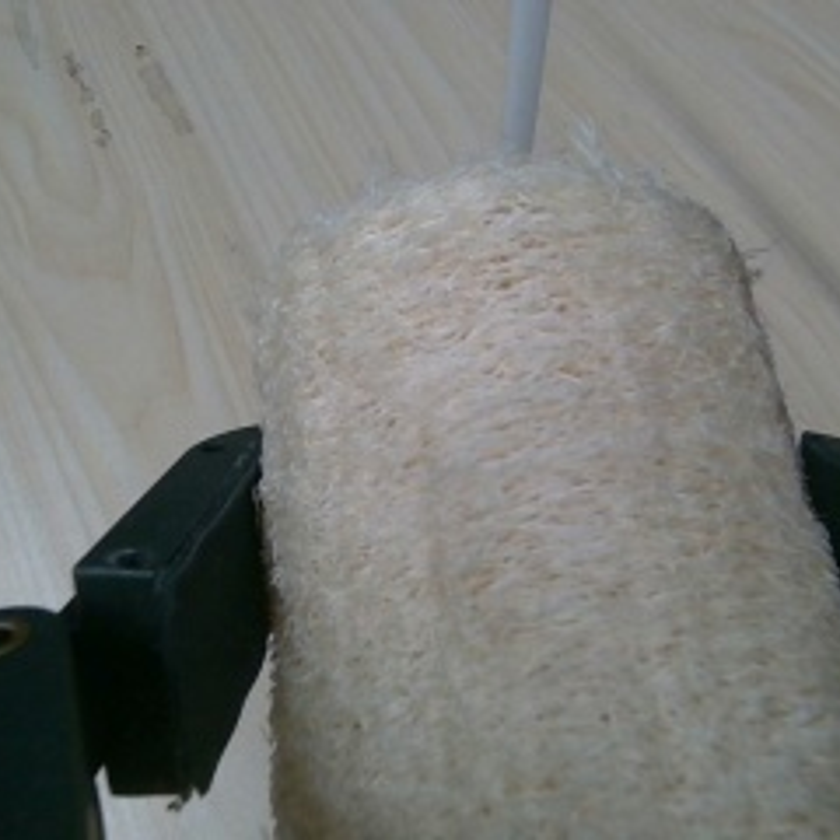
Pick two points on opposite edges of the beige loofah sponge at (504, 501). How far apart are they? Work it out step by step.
Actual span ~ 5.5 cm
Endpoints: (267, 510), (802, 491)
Apparent span = sqrt((802 - 267)**2 + (510 - 491)**2) = 535 px
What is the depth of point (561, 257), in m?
0.075
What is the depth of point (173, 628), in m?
0.066
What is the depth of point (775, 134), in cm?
26.5
